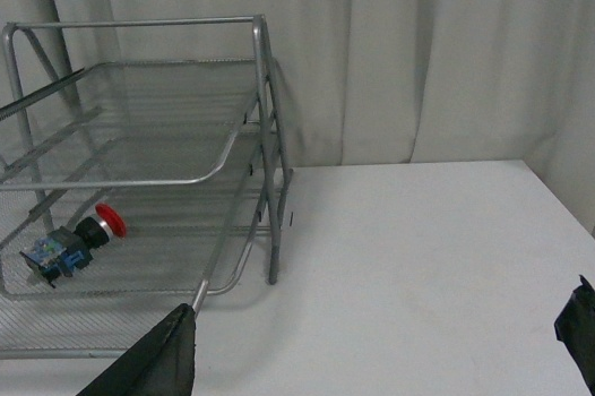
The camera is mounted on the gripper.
Should the button at (74,241) go down or up in the frame in order to reach the rack at (269,171)?
(a) up
(b) down
Answer: (a)
The button at (74,241) is the target. Which way does the rack at (269,171) have to move in the image to reach it, right or left?
(a) right
(b) left
Answer: (b)
Will the fingertips stop short of the rack at (269,171) if the gripper is pushed forward 0.5 metres?
(a) Yes
(b) No
Answer: (b)
